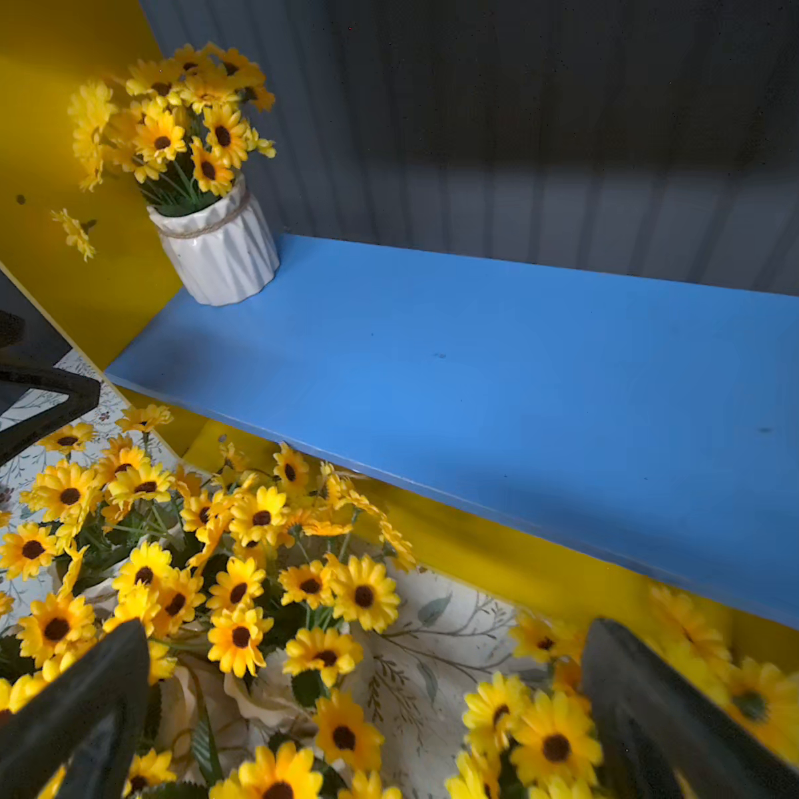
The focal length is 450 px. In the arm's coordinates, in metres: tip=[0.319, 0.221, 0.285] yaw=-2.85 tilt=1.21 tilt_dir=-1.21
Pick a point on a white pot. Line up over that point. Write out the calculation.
White pot: pixel (216, 242)
Where the gripper would land: (451, 774)
Error right in the image ≈ -0.149 m
Error up in the image ≈ 0.306 m
Image right, in the arm's axes = (cos(yaw), sin(yaw)) = (cos(-2.85), sin(-2.85)) = (-0.958, -0.287)
Image up, in the arm's axes = (-sin(yaw), cos(yaw)) = (0.287, -0.958)
Move = error right × image right + error up × image up = -0.149 × (-0.958, -0.287) + 0.306 × (0.287, -0.958) = (0.231, -0.250) m
Goal = tip + move = (0.319, 0.221) + (0.231, -0.250) = (0.550, -0.029) m
Length of the move = √(0.231² + (-0.250)²) = 0.340 m
Lined up before the move (within 0.02 m)? 0.340 ≥ 0.02, so no
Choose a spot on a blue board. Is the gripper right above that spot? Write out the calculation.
Blue board: pixel (620, 414)
Where the gripper would land: (451, 774)
Error right in the image ≈ 0.127 m
Error up in the image ≈ 0.153 m
Image right, in the arm's axes = (cos(yaw), sin(yaw)) = (cos(-2.85), sin(-2.85)) = (-0.958, -0.287)
Image up, in the arm's axes = (-sin(yaw), cos(yaw)) = (0.287, -0.958)
Move = error right × image right + error up × image up = 0.127 × (-0.958, -0.287) + 0.153 × (0.287, -0.958) = (-0.078, -0.183) m
Goal = tip + move = (0.319, 0.221) + (-0.078, -0.183) = (0.241, 0.038) m
Length of the move = √((-0.078)² + (-0.183)²) = 0.199 m
Lined up (within 0.02 m)? 0.199 ≥ 0.02, so no
